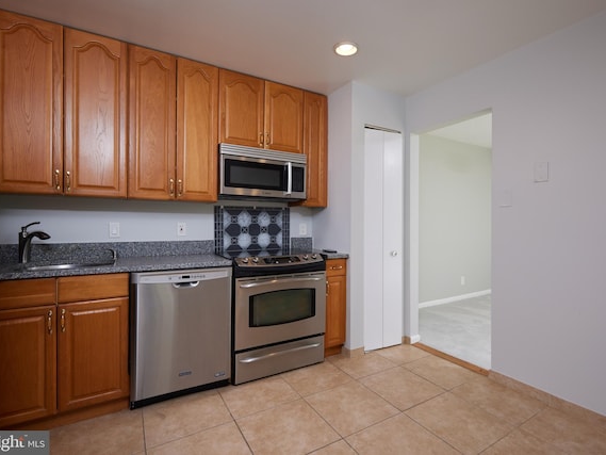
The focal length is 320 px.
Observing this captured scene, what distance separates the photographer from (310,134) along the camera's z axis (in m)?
2.95

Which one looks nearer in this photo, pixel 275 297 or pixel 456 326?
pixel 275 297

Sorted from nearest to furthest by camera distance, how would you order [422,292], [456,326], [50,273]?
[50,273], [456,326], [422,292]

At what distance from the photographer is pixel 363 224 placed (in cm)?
283

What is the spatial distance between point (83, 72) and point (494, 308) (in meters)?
3.28

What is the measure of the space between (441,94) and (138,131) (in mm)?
2472

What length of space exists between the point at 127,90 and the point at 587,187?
119 inches

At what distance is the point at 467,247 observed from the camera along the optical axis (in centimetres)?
485

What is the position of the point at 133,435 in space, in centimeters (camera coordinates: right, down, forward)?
(-92, 114, 179)

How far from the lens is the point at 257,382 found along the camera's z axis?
7.82 feet

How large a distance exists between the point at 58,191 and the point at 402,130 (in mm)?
2797

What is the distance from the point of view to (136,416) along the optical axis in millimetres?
1970

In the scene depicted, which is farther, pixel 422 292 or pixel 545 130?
pixel 422 292

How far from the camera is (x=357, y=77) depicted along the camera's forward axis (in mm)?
2674

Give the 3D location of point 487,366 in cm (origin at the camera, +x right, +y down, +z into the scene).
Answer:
(152, 114, 256)

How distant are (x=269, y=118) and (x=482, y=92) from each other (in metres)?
1.73

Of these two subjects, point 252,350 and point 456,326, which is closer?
point 252,350

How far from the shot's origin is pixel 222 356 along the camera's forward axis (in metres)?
2.28

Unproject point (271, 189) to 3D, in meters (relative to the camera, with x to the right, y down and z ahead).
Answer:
(-0.27, -0.33, 2.74)

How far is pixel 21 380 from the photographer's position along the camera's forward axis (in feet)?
5.79

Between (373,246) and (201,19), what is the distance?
2135 millimetres

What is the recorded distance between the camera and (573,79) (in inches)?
75.4

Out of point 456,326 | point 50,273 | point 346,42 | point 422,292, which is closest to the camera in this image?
point 50,273
